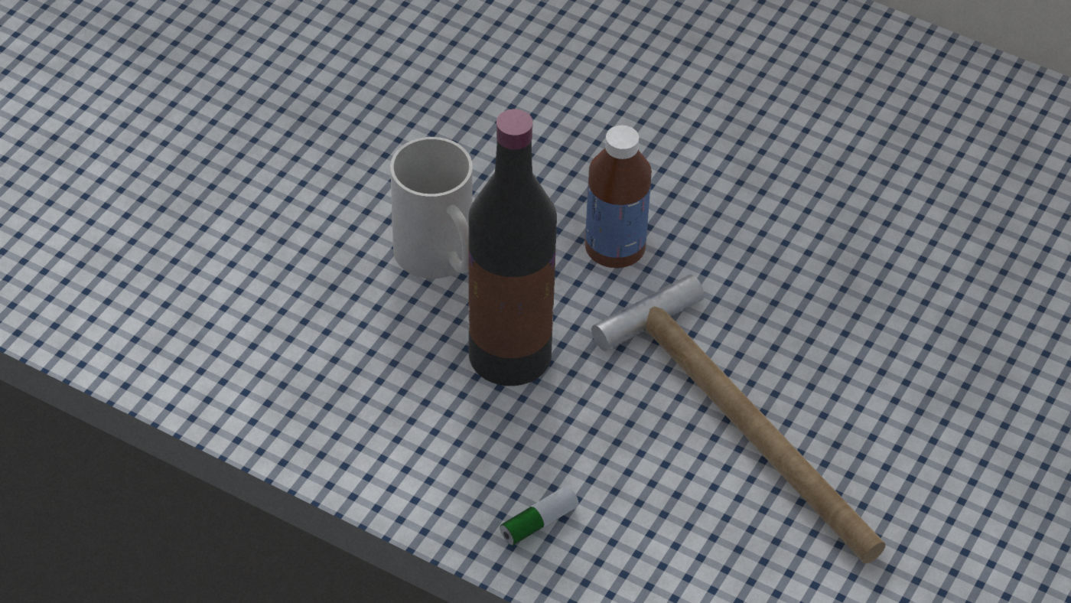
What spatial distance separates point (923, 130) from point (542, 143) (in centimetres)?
38.0

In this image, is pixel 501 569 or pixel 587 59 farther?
pixel 587 59

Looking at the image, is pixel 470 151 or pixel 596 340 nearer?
pixel 596 340

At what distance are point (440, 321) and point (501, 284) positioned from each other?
0.549 feet

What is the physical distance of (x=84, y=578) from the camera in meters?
1.860

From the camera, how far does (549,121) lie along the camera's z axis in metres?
2.495

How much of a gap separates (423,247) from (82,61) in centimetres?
45.5

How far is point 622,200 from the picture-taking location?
90.53 inches

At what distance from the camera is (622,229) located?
7.646ft

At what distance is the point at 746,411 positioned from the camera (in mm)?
2231

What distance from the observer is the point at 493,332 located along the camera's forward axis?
2224 mm

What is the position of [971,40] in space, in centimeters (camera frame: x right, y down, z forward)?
(44.7, -26.7, 258.2)

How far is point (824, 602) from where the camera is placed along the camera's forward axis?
213.1cm

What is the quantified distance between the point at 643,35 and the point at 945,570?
2.296ft

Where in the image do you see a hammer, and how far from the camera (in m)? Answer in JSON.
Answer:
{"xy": [735, 405], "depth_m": 2.236}

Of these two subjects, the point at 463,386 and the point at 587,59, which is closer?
the point at 463,386

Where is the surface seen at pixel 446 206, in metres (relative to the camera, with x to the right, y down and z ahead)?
(-0.081, -0.087, 2.286)

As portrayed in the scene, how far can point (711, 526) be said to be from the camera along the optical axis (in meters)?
2.179

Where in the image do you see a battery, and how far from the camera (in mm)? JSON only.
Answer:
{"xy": [538, 515], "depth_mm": 2159}
